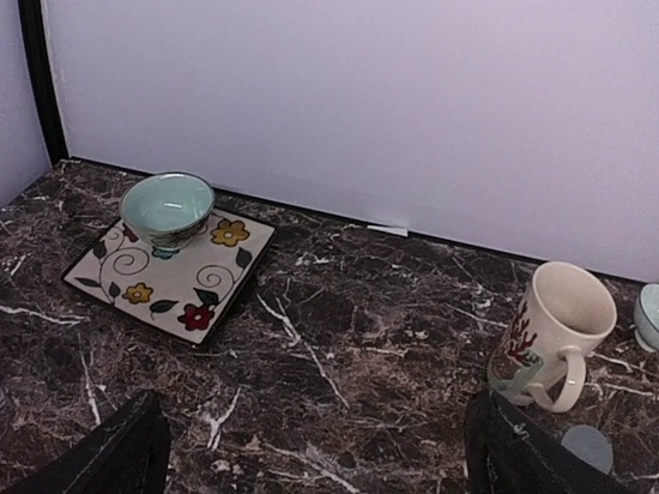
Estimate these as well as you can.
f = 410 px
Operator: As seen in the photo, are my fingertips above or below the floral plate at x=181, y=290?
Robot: Below.
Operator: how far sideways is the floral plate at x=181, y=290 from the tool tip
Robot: 15.6 centimeters to the left.
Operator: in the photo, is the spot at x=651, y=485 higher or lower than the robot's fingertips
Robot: Lower.
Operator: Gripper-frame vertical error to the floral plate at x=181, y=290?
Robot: 19.2 centimeters down.
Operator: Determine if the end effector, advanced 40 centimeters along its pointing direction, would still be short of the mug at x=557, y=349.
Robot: No.
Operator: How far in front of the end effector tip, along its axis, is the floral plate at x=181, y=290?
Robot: About 30.1 centimeters.
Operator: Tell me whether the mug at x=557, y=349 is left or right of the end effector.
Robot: Right.
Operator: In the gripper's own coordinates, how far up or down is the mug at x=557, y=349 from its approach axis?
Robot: 14.9 centimeters down.
